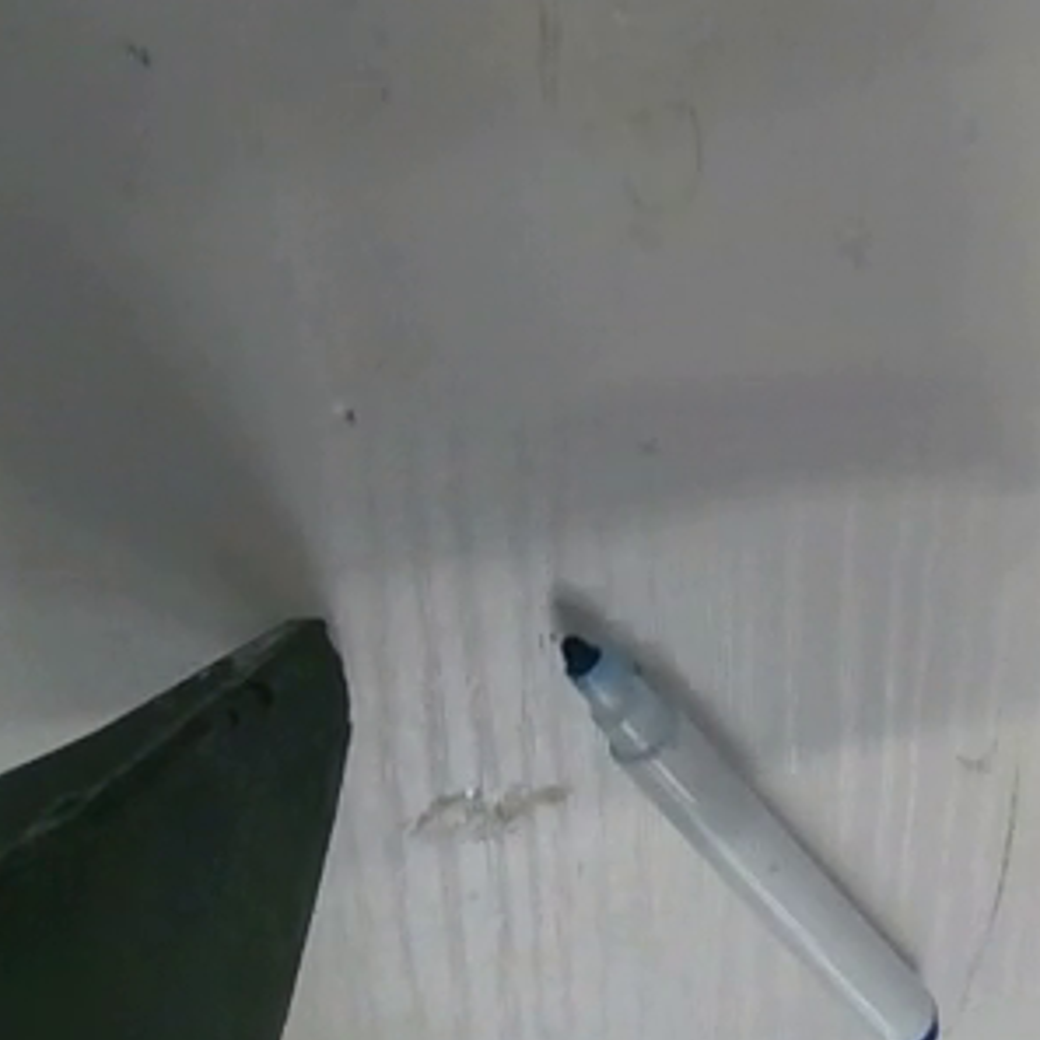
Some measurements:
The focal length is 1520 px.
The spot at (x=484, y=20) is 0.00 m above the work surface.
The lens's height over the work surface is 0.13 m.
